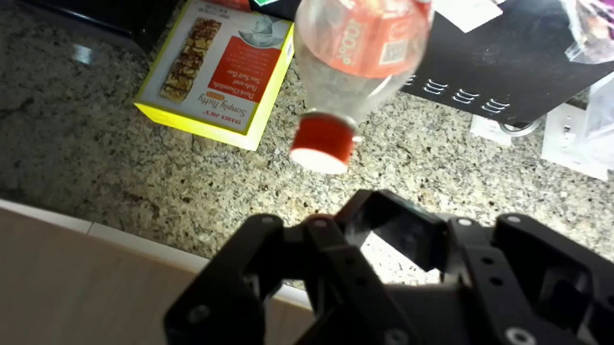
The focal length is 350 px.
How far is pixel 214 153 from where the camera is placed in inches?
20.40

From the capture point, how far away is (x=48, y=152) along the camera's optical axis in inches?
19.38

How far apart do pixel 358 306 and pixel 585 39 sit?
12.72 inches

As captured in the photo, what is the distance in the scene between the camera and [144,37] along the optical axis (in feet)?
1.61

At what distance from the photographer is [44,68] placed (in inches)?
20.46

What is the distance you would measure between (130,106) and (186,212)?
182 millimetres

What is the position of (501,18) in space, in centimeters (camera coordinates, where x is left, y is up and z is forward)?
(-17.8, 14.3, 32.6)

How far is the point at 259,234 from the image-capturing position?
11.4 cm

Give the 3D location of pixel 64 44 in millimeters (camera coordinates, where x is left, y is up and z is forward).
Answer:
(371, 195, 531)

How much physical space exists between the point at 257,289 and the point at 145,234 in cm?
44.3

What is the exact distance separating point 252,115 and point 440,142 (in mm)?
331

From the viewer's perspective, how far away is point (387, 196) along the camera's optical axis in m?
0.15

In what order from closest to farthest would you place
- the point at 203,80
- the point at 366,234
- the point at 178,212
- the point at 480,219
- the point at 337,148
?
the point at 366,234 → the point at 337,148 → the point at 203,80 → the point at 178,212 → the point at 480,219

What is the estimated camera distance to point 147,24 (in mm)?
486

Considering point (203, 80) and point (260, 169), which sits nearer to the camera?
point (203, 80)

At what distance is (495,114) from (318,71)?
38.2 centimetres

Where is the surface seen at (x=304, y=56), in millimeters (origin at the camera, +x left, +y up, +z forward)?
(2, 60, 182)

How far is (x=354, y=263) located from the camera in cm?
9.6

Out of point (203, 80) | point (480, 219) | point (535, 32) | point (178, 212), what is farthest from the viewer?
point (480, 219)

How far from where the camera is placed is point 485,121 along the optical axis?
578 mm

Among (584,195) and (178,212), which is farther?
(584,195)

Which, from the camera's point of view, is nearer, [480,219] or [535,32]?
[535,32]

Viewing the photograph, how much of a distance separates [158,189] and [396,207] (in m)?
0.43
